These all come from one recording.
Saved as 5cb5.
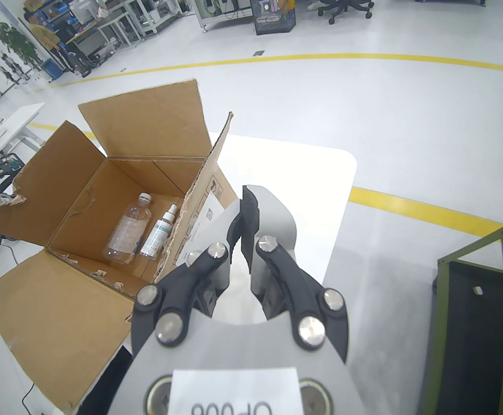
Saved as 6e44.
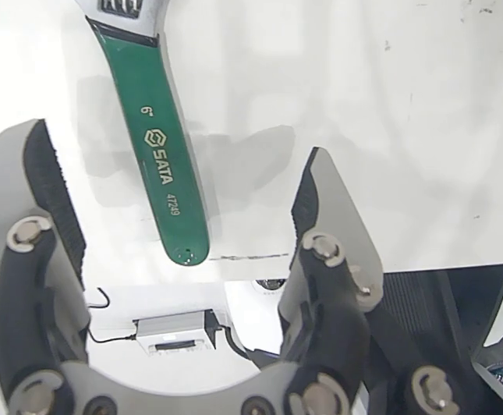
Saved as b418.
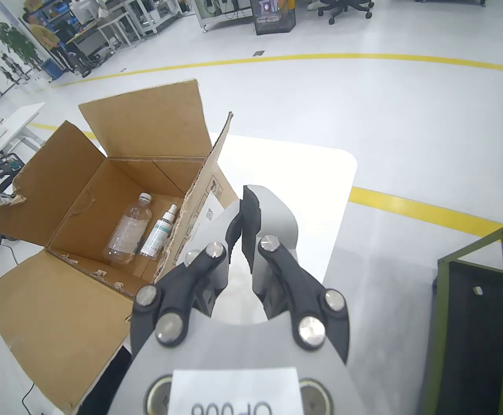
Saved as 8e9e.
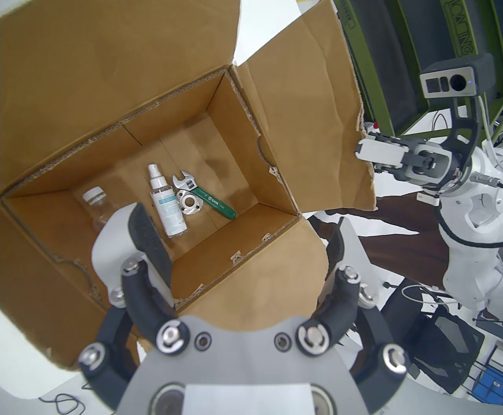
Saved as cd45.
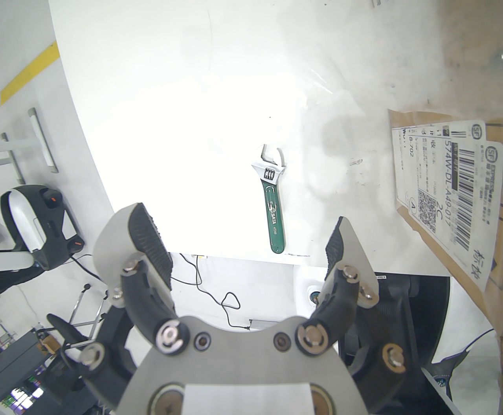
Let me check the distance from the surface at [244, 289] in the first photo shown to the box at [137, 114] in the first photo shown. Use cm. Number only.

36.4

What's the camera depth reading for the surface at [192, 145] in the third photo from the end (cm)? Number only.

32.4

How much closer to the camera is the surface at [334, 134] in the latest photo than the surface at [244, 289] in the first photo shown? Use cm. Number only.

15.1

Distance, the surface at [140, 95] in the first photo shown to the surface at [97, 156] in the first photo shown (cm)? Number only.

26.1

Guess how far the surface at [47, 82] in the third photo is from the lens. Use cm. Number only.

421.9

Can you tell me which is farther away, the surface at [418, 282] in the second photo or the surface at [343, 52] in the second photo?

surface at [418, 282] in the second photo

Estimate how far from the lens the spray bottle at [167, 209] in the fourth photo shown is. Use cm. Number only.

33.9

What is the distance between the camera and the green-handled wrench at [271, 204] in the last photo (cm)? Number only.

25.3

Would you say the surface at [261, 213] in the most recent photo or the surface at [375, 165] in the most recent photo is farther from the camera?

surface at [261, 213] in the most recent photo

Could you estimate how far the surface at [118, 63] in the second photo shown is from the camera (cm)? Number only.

10.7

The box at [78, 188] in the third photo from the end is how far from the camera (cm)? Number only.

41.6

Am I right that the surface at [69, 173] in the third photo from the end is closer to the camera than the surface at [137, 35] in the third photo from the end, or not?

Yep.

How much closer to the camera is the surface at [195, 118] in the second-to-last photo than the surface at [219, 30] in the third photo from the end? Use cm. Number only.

262.2

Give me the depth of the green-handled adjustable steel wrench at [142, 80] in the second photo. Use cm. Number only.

11.2

